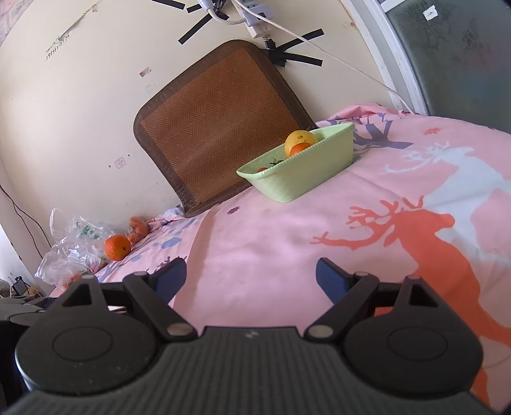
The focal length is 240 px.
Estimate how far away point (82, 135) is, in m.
0.577
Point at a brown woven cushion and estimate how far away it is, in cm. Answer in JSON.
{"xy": [231, 107], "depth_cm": 53.8}
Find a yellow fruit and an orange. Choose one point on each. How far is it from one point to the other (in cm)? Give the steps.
Yellow fruit: at (300, 136), depth ≈ 39.9 cm
Orange: at (118, 247), depth ≈ 49.1 cm
Gap across the image ≈ 45.3 cm
Depth gap = 49.1 - 39.9 = 9.2 cm
Straight-line distance = √(gap across the image² + depth gap²) = √(45.3² + 9.2²) = 46.2 cm
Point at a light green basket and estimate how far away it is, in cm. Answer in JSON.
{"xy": [286, 180], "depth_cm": 29.8}
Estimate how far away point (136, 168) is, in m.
0.615
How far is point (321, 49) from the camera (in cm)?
37.0
